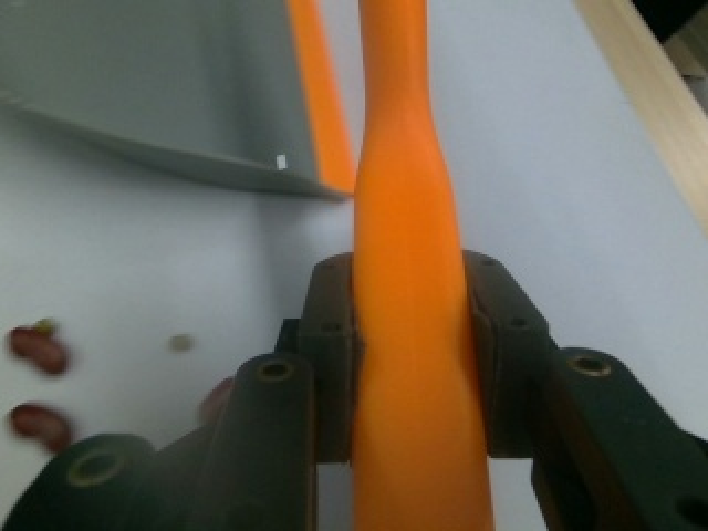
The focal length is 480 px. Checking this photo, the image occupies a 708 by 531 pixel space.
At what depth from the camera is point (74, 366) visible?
12.7 centimetres

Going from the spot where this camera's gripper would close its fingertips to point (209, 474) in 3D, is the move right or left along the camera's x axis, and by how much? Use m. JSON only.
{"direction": "left", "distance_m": 0.026}

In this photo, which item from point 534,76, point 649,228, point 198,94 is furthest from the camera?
point 534,76

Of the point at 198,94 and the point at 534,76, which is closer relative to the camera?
the point at 198,94

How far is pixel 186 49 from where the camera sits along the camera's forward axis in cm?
18.9

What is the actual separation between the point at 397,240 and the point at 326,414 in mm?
31

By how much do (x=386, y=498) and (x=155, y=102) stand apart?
0.520 ft

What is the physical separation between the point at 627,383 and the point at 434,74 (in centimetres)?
19.4

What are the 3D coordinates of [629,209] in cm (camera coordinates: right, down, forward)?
(12.5, -2.6, 21.5)

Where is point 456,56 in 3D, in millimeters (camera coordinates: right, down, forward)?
(51, -104, 236)

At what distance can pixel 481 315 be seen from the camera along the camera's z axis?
0.080 metres

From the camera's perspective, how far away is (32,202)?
14.6 centimetres

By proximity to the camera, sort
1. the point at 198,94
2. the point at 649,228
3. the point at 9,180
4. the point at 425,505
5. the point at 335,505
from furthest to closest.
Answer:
the point at 649,228, the point at 198,94, the point at 9,180, the point at 335,505, the point at 425,505

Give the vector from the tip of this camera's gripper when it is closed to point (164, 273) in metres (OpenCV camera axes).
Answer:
(-0.068, -0.004, 0.034)

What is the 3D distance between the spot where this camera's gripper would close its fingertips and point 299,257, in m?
0.057

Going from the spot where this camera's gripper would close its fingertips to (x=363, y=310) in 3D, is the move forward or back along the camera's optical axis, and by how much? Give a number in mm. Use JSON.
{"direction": "back", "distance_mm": 28}

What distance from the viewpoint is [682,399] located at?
0.173 meters

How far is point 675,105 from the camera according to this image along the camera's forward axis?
0.303 metres

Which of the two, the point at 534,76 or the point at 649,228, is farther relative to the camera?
the point at 534,76

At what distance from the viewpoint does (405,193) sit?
0.083 m

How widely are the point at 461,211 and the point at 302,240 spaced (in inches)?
2.60

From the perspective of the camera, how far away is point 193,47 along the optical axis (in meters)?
0.190

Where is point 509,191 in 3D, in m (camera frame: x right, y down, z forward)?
(0.066, -0.031, 0.201)

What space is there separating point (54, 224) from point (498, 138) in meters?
0.177

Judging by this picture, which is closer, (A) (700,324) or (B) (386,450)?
(B) (386,450)

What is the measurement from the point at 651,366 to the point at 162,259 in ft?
0.578

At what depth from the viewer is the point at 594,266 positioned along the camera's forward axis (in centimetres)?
19.3
